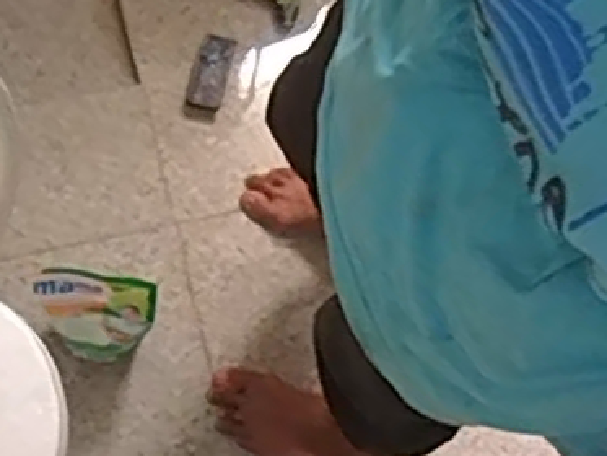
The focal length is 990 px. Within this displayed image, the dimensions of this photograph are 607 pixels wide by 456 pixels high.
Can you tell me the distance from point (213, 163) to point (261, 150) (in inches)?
2.68

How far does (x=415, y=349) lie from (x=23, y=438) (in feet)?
1.25

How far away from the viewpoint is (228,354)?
1.24 metres

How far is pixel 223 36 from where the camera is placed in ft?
4.54

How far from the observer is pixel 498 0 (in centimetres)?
31.1

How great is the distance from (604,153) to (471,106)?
13.9 cm

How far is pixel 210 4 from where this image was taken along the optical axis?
1.38 meters

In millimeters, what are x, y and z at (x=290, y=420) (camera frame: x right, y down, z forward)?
(-19, 239, 1224)

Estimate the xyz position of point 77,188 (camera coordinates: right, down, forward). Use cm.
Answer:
(-29.8, -5.2, 127.4)

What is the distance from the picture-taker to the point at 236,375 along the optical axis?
4.040ft

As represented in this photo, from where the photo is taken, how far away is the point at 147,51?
1.34m

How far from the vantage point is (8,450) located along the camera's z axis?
0.77 metres

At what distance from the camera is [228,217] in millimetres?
1301

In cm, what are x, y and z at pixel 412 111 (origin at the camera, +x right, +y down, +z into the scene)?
(4.8, -5.2, 45.4)

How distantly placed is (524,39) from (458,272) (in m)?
0.17

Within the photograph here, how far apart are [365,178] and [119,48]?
2.882 ft

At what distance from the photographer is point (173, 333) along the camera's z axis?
1.23 m
